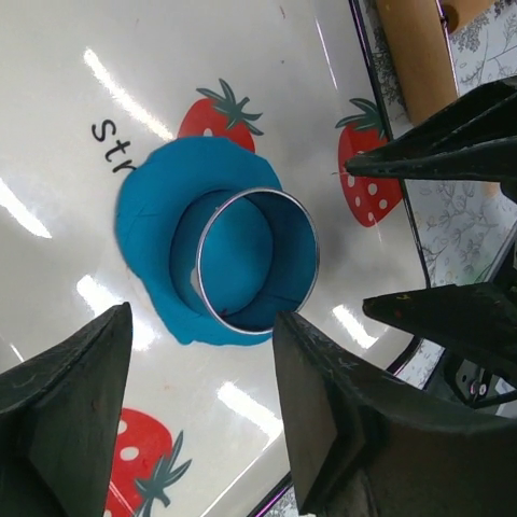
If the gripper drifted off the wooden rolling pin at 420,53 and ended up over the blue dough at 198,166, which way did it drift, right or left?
Left.
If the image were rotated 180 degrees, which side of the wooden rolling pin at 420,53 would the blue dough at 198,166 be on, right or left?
Right.
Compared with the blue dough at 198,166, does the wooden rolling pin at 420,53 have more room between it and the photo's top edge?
No.
